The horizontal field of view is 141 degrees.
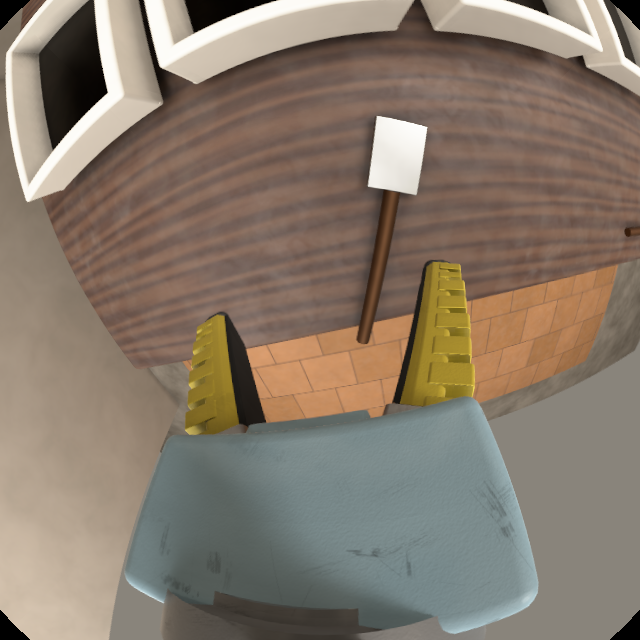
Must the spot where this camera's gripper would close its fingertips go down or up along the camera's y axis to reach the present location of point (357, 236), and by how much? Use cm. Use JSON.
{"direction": "up", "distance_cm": 11.3}

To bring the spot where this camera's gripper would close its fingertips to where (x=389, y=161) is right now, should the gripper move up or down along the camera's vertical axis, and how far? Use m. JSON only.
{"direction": "up", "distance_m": 0.196}

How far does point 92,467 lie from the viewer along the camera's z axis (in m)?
0.918

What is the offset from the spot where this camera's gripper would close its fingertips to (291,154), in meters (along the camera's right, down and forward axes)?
(-0.041, -0.211, 0.153)

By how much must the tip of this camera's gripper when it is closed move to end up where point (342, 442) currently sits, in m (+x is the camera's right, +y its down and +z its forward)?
(0.001, 0.030, -0.094)

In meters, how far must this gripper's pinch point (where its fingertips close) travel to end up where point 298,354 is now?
1.392

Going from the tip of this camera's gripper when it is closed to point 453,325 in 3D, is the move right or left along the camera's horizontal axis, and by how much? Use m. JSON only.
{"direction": "right", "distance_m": 0.041}

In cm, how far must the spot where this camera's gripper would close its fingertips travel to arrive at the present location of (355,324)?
31.0

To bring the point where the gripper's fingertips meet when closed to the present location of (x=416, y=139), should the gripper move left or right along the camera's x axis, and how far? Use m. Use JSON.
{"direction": "right", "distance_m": 0.120}

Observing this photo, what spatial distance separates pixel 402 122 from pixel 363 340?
338mm

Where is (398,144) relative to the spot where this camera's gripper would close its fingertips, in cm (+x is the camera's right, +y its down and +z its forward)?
(9.6, -21.6, 12.7)

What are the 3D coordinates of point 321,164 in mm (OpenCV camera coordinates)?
(2, -205, 301)

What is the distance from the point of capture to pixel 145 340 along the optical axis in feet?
1.571

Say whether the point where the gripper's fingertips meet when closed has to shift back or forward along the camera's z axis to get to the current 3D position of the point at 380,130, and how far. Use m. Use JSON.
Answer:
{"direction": "forward", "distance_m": 0.118}

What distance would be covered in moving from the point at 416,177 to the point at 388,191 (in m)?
0.045

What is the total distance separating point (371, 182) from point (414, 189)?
0.059 metres

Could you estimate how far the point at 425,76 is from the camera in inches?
8.54

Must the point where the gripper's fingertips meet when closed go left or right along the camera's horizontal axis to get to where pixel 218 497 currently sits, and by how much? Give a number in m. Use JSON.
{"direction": "left", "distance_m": 0.024}

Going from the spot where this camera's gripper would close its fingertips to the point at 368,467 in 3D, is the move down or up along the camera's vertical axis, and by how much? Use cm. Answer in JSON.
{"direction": "down", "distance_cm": 3.3}

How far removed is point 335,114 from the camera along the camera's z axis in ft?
0.855
